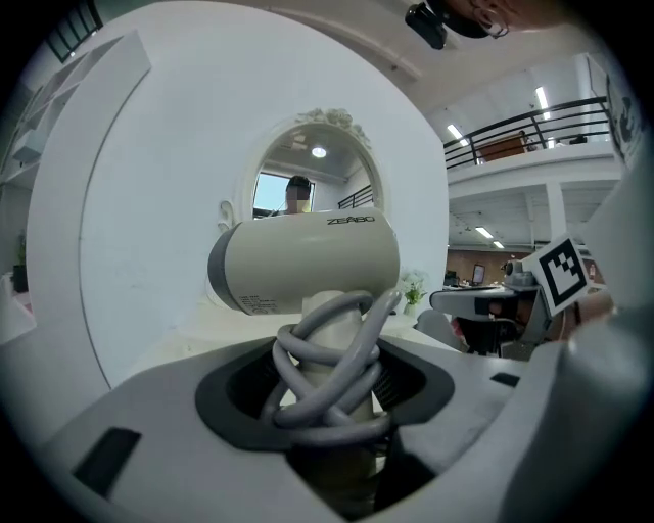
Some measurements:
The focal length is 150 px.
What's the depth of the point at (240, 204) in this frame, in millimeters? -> approx. 381 mm
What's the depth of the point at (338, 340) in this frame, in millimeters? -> approx. 83 mm
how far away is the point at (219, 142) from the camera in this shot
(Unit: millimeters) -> approx. 358 mm
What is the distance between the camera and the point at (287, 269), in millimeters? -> approx. 97 mm
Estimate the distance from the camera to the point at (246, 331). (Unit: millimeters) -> approx. 355 mm
